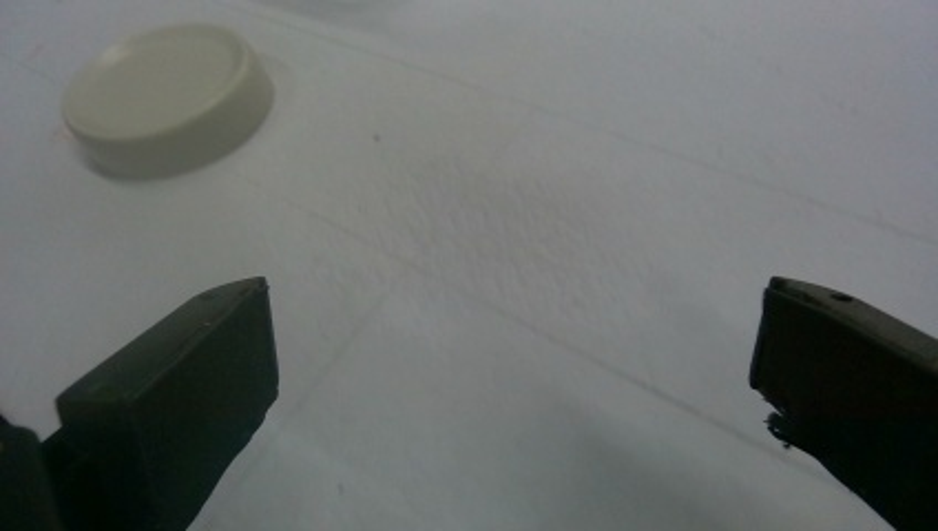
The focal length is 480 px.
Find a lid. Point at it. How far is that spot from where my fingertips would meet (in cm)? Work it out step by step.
Where the fingertips would meet: at (506, 293), depth: about 11.2 cm
Lid: at (169, 98), depth: about 20.0 cm
Ahead = object depth - fingertip depth = 20.0 - 11.2 = 8.8 cm
Right of the fingertips: about -13.4 cm
Down from the fingertips: about -7.6 cm
Distance = sqrt(ahead^2 + right^2 + down^2) = sqrt(8.8^2 + (-13.4)^2 + (-7.6)^2) = 17.7 cm
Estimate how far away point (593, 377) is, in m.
0.144
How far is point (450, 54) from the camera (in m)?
0.235
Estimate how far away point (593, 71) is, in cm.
22.1
